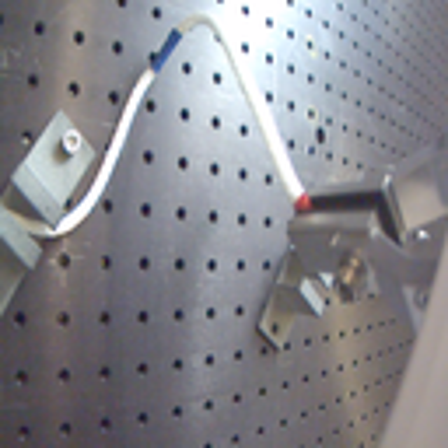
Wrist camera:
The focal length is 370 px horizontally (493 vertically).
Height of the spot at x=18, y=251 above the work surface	2.6 centimetres.
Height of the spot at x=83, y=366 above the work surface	0.0 centimetres.
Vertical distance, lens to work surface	20.9 centimetres.
